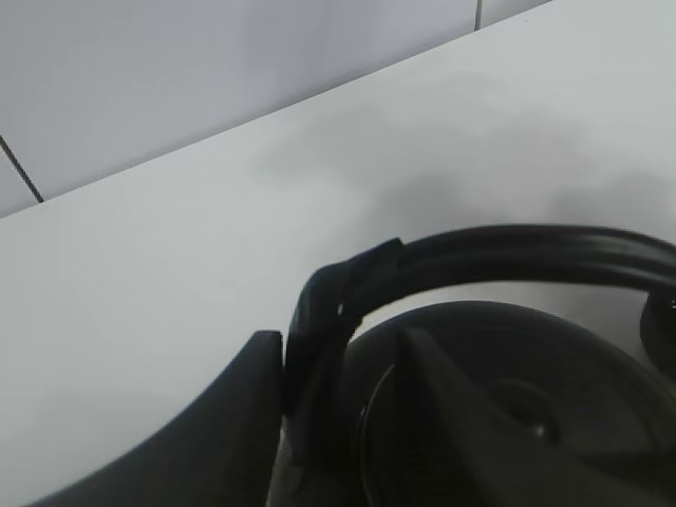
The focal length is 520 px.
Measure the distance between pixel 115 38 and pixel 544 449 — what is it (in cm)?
35.3

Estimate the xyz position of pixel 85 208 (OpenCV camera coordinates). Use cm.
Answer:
(-17.8, -1.6, 37.3)

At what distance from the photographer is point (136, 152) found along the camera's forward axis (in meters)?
0.399

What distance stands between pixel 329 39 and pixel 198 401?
39.3 cm

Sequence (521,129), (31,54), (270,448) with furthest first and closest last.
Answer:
(521,129) → (31,54) → (270,448)

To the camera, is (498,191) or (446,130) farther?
(446,130)

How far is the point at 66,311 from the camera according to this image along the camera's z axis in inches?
12.13

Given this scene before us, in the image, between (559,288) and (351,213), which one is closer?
(559,288)

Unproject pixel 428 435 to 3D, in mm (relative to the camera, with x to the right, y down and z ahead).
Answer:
(16, 35, 89)

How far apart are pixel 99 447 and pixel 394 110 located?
1.006 feet

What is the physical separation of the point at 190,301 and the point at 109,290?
54mm

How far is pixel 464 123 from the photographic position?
0.396 m

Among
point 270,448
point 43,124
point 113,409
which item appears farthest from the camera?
point 43,124

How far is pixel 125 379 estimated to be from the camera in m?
0.270

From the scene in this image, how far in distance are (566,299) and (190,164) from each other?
0.904 feet

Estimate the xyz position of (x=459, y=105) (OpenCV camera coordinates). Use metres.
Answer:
(0.098, -0.099, 0.413)

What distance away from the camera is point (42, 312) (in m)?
0.309

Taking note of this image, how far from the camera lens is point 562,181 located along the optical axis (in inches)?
13.26

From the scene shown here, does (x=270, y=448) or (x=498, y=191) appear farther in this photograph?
(x=498, y=191)

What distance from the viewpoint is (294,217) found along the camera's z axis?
0.344 m

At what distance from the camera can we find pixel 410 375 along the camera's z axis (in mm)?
102

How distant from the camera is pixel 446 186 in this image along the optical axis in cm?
34.7

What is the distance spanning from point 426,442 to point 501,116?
34.6 cm
